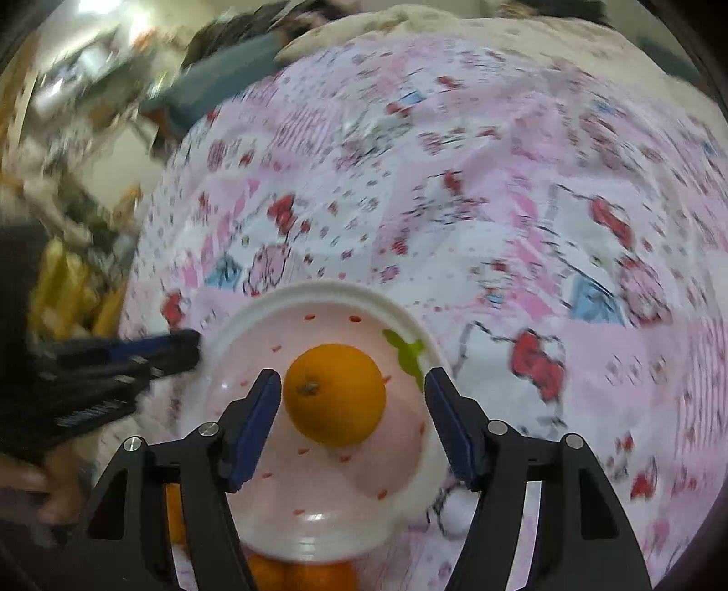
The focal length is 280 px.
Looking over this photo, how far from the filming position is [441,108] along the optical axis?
0.290 m

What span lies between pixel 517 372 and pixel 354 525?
0.437 feet

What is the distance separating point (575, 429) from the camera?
0.386 feet

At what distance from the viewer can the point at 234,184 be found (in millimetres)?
333

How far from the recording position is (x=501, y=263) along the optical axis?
0.189 m

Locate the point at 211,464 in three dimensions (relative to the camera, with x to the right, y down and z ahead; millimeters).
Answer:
(-41, 46, 58)

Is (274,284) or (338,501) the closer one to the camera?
(338,501)

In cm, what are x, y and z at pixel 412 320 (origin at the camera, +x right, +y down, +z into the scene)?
(3.1, 1.6, 17.8)

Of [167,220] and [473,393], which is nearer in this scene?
[473,393]

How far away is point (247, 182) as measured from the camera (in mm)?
331

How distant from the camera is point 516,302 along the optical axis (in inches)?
6.70

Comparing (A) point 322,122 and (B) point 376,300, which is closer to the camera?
(B) point 376,300

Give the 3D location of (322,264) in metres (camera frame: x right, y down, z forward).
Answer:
(-0.034, -0.026, 0.228)

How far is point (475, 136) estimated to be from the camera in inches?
9.75

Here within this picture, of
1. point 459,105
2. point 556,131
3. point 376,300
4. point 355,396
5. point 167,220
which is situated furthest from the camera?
point 167,220

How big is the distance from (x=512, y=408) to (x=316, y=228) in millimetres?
215

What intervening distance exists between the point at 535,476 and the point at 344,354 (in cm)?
11.2

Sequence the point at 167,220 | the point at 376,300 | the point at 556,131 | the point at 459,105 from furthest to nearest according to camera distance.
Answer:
the point at 167,220 → the point at 459,105 → the point at 556,131 → the point at 376,300

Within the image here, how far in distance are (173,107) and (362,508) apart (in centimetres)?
54.8

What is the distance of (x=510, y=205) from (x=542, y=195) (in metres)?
0.039

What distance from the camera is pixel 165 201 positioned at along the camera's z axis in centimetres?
33.4

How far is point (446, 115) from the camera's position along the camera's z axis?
11.23 inches

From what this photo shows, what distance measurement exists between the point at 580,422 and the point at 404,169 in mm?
256
